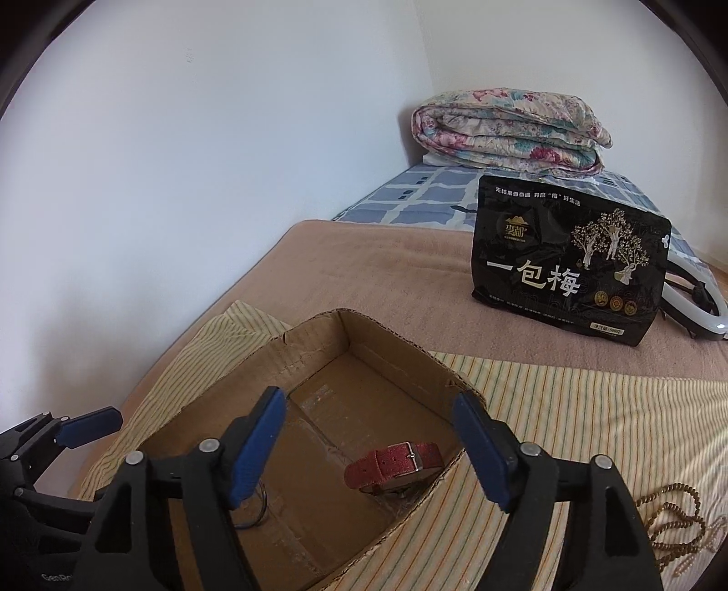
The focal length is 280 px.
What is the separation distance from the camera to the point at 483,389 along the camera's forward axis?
0.234 m

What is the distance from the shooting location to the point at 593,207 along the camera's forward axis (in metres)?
0.195

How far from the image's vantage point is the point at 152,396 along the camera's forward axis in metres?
0.290

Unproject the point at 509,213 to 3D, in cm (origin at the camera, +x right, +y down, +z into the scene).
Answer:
(15.3, -11.0, 25.7)

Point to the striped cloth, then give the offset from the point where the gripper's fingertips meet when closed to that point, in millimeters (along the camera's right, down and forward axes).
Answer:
(568, 400), offset (183, 41, 69)

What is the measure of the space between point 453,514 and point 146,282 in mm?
472

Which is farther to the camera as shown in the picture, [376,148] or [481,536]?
[376,148]

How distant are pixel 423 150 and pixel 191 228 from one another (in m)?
1.065

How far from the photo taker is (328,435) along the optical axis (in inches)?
8.75

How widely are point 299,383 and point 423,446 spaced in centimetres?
14.9

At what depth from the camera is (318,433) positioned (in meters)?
0.225

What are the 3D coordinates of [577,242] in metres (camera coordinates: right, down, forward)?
(0.220, -0.077, 0.224)

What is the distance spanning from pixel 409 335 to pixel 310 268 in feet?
0.746

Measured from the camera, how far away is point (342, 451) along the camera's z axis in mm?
210

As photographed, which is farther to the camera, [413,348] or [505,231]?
[505,231]

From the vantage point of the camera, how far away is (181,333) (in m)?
0.399

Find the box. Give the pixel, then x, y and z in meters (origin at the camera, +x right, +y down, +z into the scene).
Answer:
(318, 336), at (-0.045, 0.019, 0.262)

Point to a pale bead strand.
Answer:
[684,567]

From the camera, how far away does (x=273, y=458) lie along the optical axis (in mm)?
212

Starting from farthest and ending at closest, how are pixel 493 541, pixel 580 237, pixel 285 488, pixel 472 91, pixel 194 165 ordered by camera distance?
pixel 472 91 > pixel 194 165 > pixel 580 237 > pixel 285 488 > pixel 493 541

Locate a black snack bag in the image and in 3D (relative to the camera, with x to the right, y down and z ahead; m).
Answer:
[568,259], at (0.214, -0.060, 0.237)
